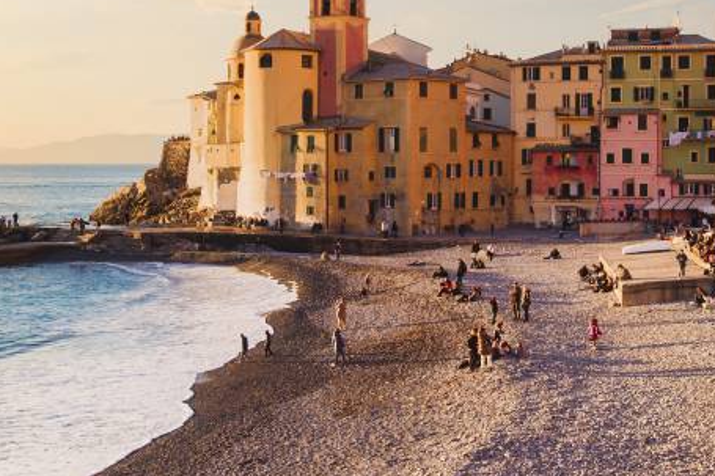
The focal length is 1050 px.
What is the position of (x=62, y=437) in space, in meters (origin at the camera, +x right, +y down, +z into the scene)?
(-8.48, 5.69, 30.48)

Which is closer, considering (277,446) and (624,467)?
(624,467)

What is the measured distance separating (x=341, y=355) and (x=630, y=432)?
1530cm

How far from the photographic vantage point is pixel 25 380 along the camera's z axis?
39.3 meters

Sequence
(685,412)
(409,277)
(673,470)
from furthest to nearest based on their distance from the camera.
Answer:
(409,277) → (685,412) → (673,470)

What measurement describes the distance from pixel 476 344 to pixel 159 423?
10414 millimetres

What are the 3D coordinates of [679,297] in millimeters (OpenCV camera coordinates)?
(12786, 2327, 42264)

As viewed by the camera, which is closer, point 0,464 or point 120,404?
point 0,464

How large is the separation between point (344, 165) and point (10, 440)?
51.3m

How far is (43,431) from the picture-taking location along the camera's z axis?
31.4 meters

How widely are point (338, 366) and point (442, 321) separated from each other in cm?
892

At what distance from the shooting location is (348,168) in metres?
79.7

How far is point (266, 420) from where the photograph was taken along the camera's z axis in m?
30.3

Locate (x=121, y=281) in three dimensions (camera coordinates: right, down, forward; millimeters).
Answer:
(-15956, 2934, 71035)

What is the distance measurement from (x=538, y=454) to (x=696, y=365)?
8.64 m

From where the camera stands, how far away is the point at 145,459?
1071 inches

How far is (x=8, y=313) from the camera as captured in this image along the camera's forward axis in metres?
58.4

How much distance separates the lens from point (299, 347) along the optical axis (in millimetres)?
41657

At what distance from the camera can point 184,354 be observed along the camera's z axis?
43.0m

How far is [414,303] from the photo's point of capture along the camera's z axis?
50282mm

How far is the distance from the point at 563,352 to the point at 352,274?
1193 inches

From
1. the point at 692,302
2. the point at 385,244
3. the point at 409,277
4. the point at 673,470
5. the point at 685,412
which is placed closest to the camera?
the point at 673,470
